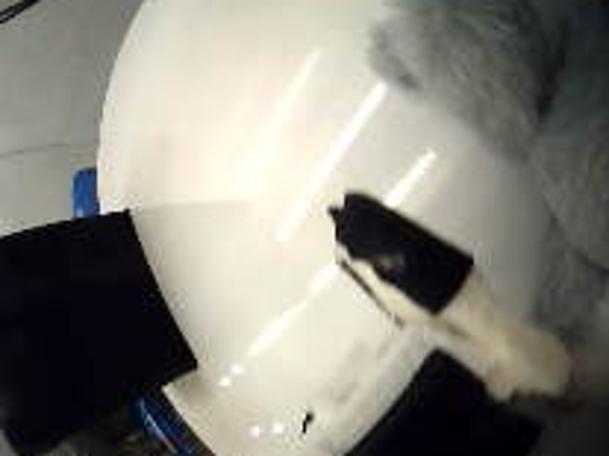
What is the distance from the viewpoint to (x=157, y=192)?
22.8cm

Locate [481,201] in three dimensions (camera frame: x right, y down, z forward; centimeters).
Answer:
(6.6, -1.2, 7.0)

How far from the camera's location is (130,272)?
0.828ft

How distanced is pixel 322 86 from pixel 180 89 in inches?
6.33

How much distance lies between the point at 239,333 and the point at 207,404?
23.2cm

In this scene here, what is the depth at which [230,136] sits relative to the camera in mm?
144

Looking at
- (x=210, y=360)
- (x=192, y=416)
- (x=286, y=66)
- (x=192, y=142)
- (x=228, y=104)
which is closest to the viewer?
(x=286, y=66)

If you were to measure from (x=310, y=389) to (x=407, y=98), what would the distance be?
0.595 ft

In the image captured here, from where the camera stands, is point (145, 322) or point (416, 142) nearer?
point (416, 142)

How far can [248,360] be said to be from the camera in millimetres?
169

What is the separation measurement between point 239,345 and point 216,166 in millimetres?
151

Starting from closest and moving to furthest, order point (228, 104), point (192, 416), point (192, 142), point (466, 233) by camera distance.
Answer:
point (466, 233), point (228, 104), point (192, 142), point (192, 416)

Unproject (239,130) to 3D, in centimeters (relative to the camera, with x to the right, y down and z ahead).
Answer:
(-4.2, -6.5, 13.8)

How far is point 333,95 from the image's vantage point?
99 millimetres

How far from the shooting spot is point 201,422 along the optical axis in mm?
311

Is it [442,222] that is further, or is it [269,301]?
[269,301]

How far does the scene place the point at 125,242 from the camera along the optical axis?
0.27 m

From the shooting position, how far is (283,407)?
0.502ft

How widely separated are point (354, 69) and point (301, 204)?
0.237 feet

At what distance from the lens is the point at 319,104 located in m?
0.10

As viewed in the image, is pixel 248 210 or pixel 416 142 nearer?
pixel 416 142

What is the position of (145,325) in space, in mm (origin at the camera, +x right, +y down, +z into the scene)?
(-204, 117, 225)

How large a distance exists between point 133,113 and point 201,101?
217 mm
